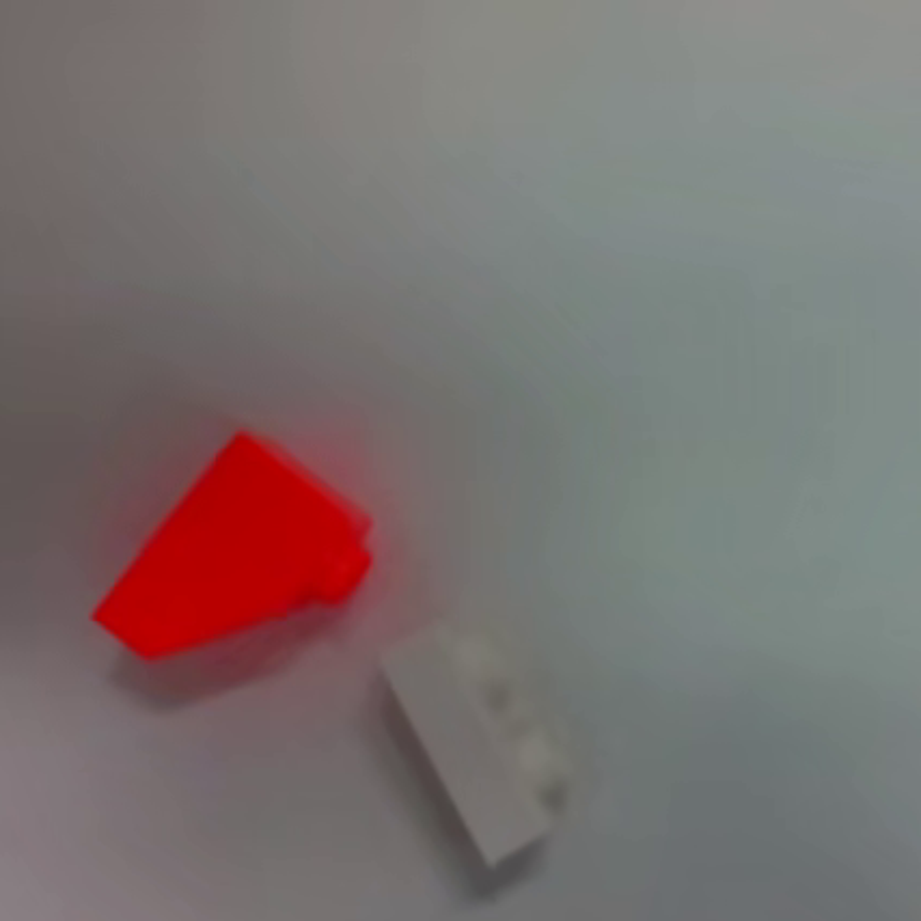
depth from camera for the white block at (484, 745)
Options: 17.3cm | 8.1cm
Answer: 17.3cm
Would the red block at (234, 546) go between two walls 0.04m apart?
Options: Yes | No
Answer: Yes
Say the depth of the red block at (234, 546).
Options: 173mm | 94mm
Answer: 173mm
